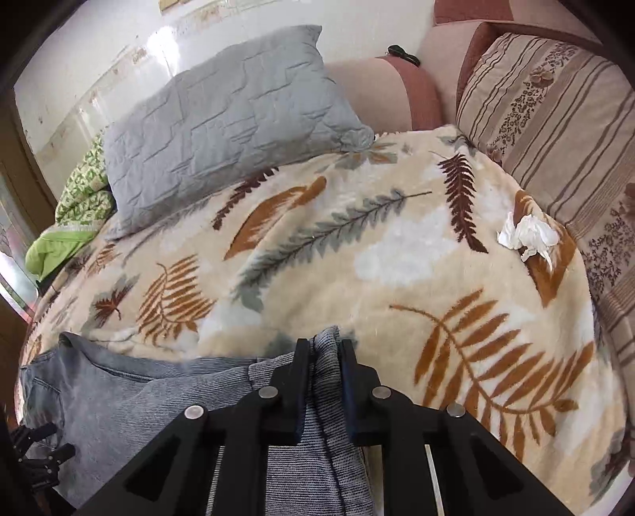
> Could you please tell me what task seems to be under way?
The gripper seems to be picking up or handling a grey garment.
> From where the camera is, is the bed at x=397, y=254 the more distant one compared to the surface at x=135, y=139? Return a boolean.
false
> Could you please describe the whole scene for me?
A cream blanket with brown and grey leaf designs is spread out, with a grey quilted pillow and a striped cushion resting around it. A crumpled white tissue lies on the blanket, and a bright green cloth is at the left. In the foreground, black gripper jaws are at a grey garment.
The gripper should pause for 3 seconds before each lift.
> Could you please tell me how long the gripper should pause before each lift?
It should pause for 3 seconds.
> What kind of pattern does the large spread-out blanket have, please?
Leaves and fern-like fronds
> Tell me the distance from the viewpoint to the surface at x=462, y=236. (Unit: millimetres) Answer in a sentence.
The distance from the camera to the surface at x=462, y=236 is 226 mm.
